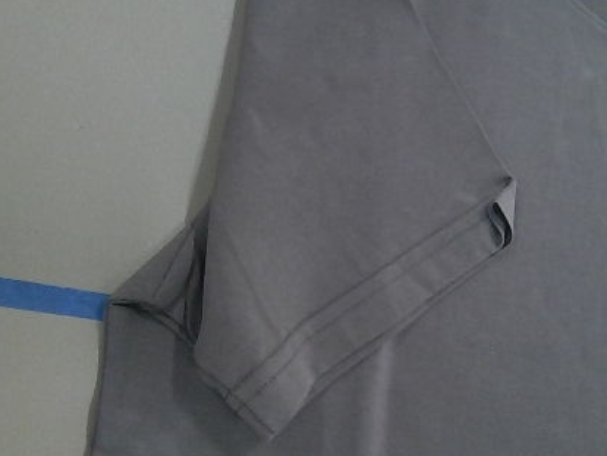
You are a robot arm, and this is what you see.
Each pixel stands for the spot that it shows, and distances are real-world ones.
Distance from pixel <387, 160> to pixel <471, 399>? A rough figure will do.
Looks like 111 mm.

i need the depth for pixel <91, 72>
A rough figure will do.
272 mm, roughly.

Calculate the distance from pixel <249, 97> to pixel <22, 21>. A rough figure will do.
Approximately 90 mm.

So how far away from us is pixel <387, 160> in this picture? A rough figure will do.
304 mm from the camera.

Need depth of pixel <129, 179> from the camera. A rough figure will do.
It's 268 mm away.

